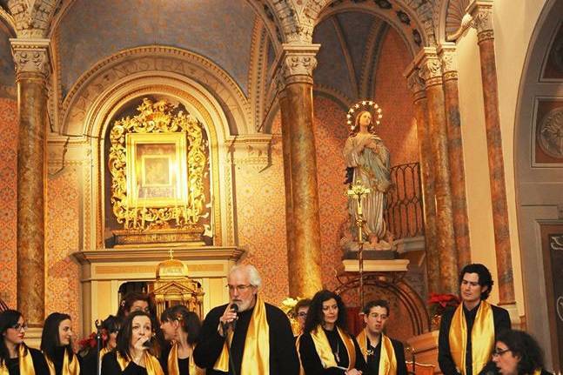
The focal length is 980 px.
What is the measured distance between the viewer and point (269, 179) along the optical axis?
18562 mm

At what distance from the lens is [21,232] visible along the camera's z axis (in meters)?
13.2

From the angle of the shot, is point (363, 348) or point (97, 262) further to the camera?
point (97, 262)

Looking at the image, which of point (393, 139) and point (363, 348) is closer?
point (363, 348)

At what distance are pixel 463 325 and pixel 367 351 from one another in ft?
2.60

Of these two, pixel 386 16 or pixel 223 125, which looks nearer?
pixel 386 16

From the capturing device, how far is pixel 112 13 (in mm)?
18125

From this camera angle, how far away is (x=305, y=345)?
7.45 meters

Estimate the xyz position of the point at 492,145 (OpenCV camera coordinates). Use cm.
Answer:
(281, -56, 1307)

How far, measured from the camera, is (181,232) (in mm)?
18078

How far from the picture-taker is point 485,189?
44.4 feet

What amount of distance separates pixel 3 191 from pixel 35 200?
4.76m

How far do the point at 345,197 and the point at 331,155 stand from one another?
0.87m

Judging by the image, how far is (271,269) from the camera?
18203 mm

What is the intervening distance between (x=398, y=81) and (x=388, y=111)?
591mm

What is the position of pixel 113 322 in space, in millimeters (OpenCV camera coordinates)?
(-1371, 1101, 8016)

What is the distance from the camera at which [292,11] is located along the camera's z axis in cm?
1456

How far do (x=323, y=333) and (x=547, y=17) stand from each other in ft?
20.5

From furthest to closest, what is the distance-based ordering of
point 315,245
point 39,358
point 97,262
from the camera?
1. point 97,262
2. point 315,245
3. point 39,358

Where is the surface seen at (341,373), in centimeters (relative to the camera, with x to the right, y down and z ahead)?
(45, 140, 736)

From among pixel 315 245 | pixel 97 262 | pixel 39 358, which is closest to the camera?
pixel 39 358

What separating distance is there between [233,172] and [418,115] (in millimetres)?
4461

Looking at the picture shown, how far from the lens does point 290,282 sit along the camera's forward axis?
14.0 meters
